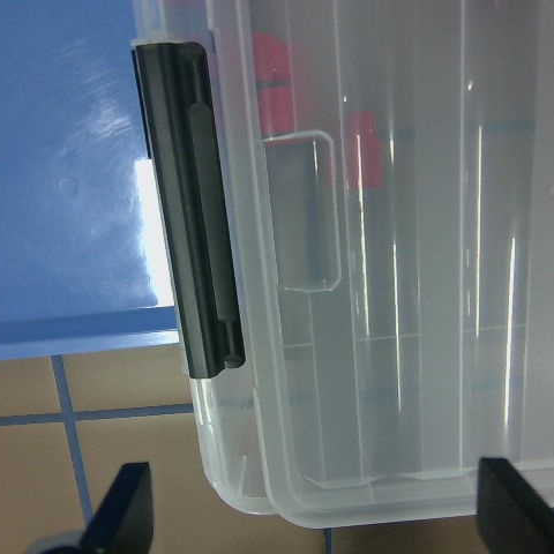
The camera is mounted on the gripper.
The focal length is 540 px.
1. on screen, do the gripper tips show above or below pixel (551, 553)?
above
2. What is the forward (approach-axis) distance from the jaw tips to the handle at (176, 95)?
4.4 in
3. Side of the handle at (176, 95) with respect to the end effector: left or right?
left
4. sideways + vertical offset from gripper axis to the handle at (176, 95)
left: 2.3 in / up: 5.3 in
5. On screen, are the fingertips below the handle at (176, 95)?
yes
